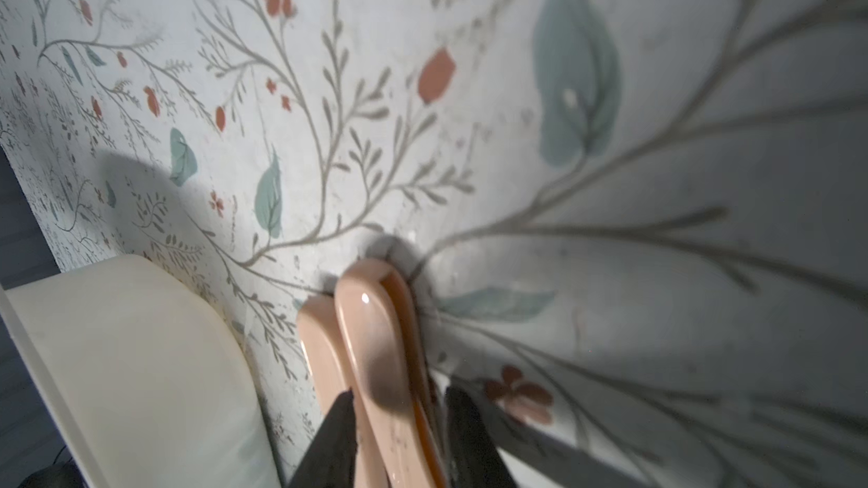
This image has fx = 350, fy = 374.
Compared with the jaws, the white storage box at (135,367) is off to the left.
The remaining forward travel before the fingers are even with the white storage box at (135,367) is 0.038 m.
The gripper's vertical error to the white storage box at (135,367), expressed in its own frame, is 0.029 m down.
